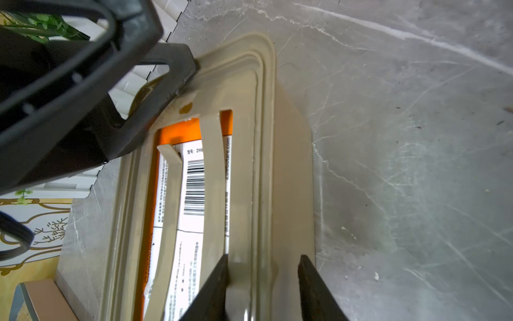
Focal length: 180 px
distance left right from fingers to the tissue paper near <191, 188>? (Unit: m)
left: 0.047 m
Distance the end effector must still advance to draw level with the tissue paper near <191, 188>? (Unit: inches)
1.4 in
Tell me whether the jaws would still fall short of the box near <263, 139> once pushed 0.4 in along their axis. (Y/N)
Y
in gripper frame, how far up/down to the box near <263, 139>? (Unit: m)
up: 0.056 m
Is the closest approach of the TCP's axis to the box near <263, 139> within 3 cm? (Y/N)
N
